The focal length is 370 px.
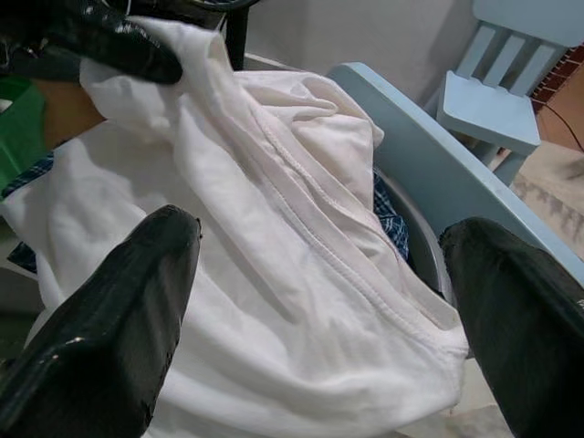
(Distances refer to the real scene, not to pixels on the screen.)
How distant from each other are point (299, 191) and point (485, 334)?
0.192 metres

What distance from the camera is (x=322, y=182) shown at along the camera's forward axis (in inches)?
11.25

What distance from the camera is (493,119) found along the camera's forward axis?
1060mm

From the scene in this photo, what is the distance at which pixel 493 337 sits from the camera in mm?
79

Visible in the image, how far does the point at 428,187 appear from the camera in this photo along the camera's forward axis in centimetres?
37.6

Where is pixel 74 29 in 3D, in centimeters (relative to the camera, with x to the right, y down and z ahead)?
(-12.4, -10.7, 21.0)

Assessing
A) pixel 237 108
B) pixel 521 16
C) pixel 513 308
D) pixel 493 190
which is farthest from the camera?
pixel 521 16

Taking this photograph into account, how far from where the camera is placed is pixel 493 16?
106.1 cm

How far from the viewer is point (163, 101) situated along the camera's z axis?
243 millimetres

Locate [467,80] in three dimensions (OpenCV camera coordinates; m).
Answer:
(0.561, -0.434, 1.168)

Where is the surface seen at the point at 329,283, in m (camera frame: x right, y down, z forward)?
(0.027, 0.047, 0.260)

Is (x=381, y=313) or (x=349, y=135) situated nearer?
(x=381, y=313)

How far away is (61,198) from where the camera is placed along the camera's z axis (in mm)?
266

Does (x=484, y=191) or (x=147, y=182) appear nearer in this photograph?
(x=147, y=182)

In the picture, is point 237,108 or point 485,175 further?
point 485,175

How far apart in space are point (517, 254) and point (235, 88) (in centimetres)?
20.7

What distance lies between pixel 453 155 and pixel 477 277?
0.975 ft

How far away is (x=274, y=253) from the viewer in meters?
0.246

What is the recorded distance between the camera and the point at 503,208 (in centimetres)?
32.6

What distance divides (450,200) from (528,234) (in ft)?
0.239

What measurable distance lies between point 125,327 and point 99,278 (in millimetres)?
11

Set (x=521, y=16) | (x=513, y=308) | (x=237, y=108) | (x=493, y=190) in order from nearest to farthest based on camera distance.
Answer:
(x=513, y=308)
(x=237, y=108)
(x=493, y=190)
(x=521, y=16)

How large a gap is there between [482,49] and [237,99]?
116.0 centimetres
